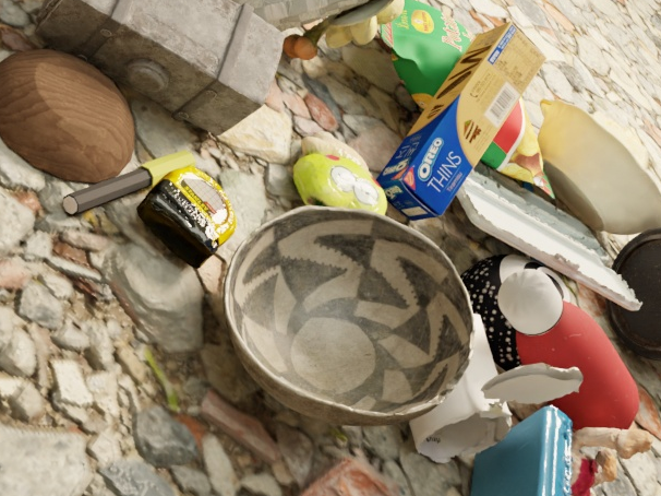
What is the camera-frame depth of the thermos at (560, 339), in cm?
81.9
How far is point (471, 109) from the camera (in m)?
0.925
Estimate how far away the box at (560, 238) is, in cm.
99.9
